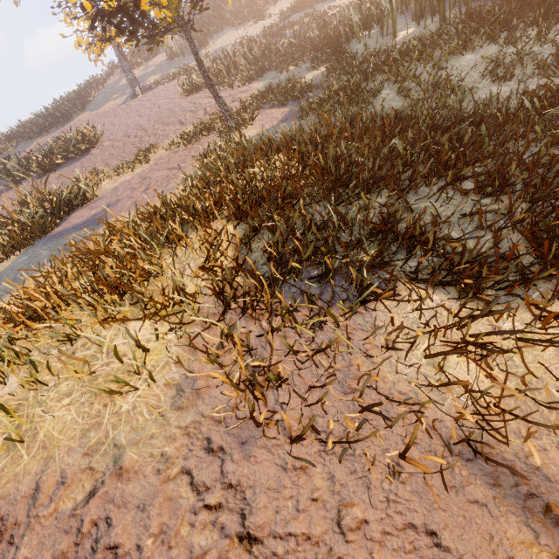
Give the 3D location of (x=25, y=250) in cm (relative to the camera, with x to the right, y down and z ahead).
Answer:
(-639, -74, 704)

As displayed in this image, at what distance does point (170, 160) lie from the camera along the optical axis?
9.49m

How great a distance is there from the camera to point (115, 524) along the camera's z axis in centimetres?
184

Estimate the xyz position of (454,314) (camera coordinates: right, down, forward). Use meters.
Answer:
(1.55, 0.31, 2.48)

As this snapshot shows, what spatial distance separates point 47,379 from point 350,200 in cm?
388

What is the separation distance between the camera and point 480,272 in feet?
8.14

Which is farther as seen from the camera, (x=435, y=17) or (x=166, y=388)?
(x=435, y=17)

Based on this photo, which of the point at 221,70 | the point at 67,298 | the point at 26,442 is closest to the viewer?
the point at 26,442

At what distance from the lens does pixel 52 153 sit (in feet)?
43.5

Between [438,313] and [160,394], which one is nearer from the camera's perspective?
[160,394]

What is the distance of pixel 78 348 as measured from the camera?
2.91 meters

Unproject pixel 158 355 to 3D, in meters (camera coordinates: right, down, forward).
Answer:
(-1.14, 0.71, 2.63)

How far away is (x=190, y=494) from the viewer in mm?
1895

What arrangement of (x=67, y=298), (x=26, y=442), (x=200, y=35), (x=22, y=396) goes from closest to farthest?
(x=26, y=442) < (x=22, y=396) < (x=67, y=298) < (x=200, y=35)

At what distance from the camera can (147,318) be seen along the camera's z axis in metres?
2.77

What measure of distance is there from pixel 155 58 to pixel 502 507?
3775 centimetres

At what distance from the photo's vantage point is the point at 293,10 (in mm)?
20266

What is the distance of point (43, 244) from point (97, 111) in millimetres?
22172

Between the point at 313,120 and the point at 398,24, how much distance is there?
311 inches

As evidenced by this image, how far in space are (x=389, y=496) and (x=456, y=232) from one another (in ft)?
9.00

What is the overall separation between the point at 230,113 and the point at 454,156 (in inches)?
299

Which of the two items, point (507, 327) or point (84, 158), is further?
point (84, 158)

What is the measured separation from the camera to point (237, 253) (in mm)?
3330
